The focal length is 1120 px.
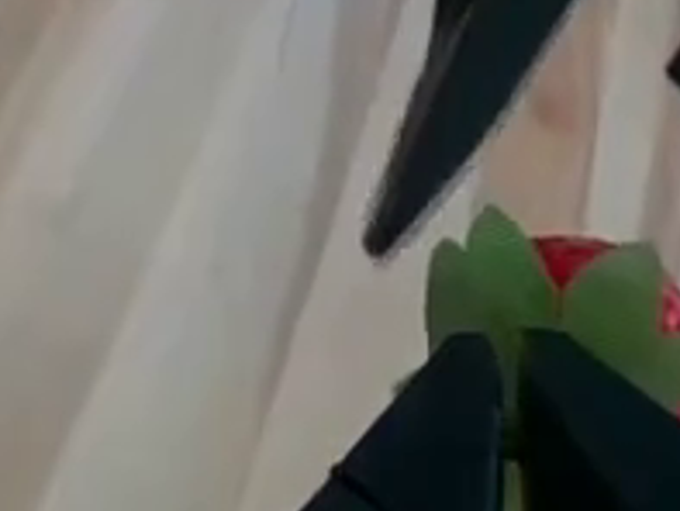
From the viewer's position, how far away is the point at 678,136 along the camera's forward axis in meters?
0.442

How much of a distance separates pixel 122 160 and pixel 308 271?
0.064m

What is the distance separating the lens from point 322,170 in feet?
1.192

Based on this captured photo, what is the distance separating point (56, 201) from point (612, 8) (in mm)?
257

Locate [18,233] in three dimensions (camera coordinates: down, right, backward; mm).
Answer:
(-6, -86, -312)

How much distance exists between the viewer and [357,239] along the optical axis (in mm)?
355

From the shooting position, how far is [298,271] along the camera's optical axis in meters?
0.342

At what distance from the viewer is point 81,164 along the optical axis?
33.0 centimetres

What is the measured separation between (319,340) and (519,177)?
10.8 centimetres

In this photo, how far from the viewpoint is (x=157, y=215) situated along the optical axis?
13.04 inches

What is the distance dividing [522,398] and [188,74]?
28.4cm

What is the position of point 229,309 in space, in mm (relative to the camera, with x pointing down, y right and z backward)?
(15, -31, -326)

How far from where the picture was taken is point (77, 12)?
35.5cm

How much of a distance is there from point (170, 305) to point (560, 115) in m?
0.177

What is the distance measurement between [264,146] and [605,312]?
0.244m

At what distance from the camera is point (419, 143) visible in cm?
13.6

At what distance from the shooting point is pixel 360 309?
343mm

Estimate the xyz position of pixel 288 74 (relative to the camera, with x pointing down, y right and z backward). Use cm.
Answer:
(-6.1, -1.7, -37.6)
